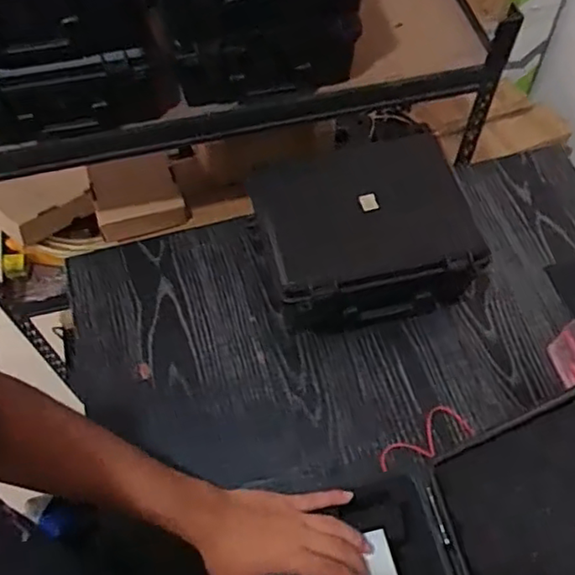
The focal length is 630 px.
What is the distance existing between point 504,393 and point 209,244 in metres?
0.46

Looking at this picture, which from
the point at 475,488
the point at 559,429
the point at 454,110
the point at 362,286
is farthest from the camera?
the point at 454,110

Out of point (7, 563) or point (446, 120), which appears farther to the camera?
point (446, 120)

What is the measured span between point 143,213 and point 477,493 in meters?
0.73

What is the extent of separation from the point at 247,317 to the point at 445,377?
27.2cm

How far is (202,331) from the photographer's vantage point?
0.86 metres

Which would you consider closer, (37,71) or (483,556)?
(483,556)

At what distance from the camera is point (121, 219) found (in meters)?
1.10

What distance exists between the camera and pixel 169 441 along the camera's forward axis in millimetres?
806

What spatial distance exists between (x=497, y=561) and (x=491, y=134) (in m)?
1.30

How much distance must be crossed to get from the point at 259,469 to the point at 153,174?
0.64m

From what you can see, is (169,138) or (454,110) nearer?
(169,138)

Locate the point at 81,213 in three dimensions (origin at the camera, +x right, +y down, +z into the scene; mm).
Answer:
(-382, -136, 1177)

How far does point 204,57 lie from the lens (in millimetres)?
858

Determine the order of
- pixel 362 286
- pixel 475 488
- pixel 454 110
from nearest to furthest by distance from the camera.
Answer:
pixel 475 488
pixel 362 286
pixel 454 110

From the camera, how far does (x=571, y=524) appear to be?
0.56 metres

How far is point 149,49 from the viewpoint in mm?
833

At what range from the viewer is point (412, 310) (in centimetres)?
83.4

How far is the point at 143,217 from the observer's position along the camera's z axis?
110.7cm

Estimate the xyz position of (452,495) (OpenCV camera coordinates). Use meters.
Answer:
(0.168, 0.211, 0.640)

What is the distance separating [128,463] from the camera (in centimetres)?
60.2

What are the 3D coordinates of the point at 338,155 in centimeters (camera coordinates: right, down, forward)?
(7.1, -18.3, 88.0)

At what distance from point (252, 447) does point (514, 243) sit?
0.50 metres
